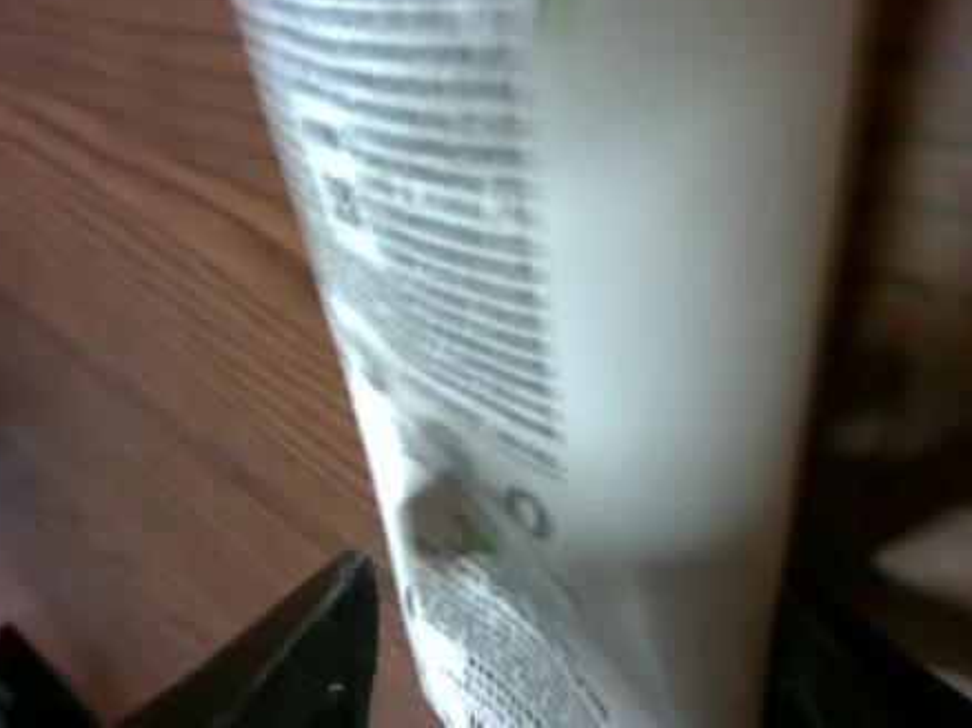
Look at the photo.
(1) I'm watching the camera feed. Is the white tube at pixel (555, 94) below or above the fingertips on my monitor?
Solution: Above
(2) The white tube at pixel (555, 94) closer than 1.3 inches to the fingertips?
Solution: No
